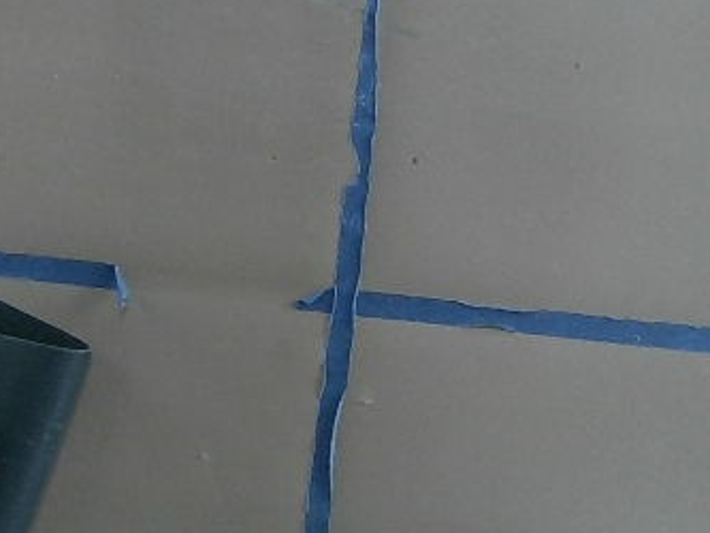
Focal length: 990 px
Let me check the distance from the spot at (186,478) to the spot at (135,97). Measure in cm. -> 15
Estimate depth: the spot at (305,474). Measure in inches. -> 15
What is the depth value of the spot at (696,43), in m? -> 0.37
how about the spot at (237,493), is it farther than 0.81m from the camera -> No
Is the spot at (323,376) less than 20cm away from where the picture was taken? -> No
